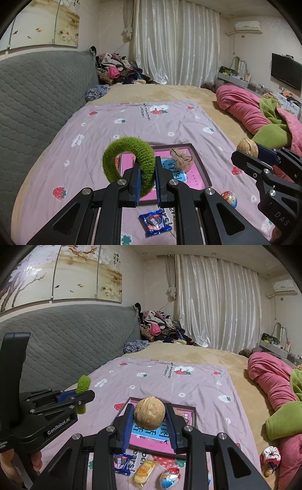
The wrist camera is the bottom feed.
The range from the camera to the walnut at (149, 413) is 9.9 cm.
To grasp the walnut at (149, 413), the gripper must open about 3.0 cm.
